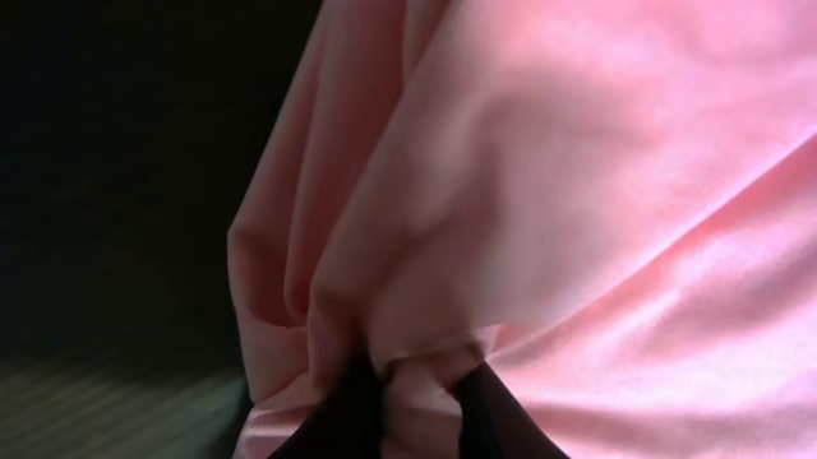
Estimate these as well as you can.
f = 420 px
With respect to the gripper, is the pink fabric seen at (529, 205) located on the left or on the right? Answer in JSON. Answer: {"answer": "right"}
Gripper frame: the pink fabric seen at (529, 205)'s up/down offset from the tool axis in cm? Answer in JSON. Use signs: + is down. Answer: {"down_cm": -4}
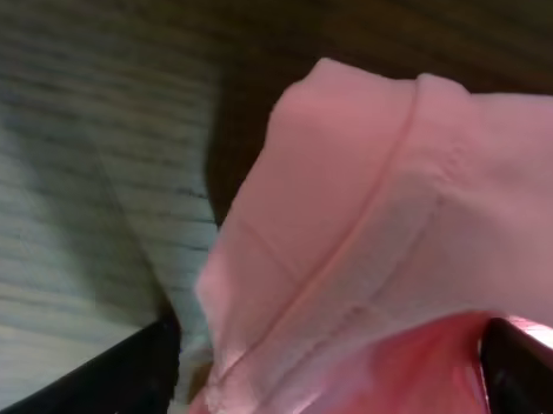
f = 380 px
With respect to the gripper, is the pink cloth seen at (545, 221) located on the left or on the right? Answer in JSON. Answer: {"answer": "right"}
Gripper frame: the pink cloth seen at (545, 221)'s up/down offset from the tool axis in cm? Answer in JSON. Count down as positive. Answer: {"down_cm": -4}
